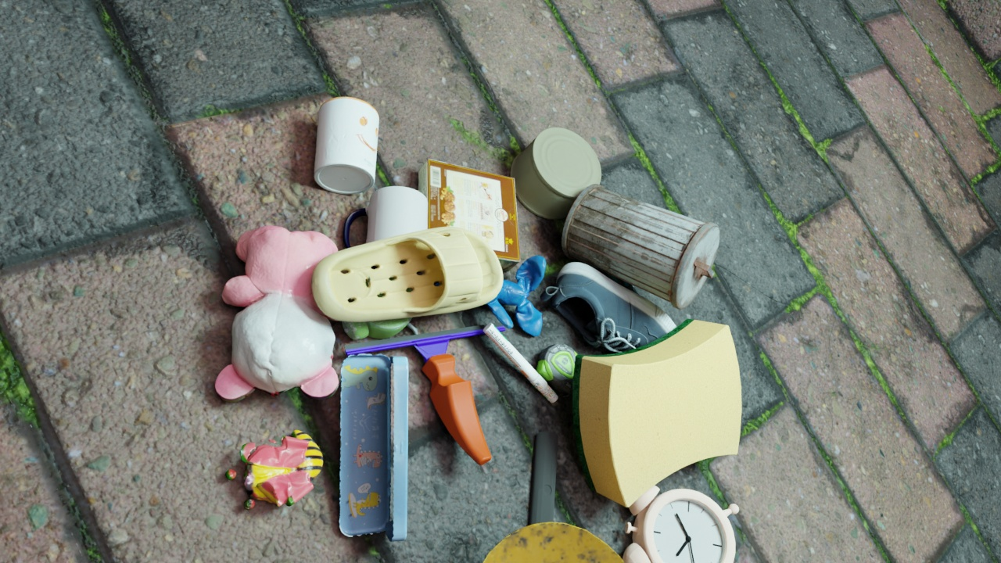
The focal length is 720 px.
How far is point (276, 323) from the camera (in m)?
0.80
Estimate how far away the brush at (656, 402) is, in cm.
99.7
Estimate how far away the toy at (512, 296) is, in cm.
100.2
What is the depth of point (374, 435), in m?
0.78
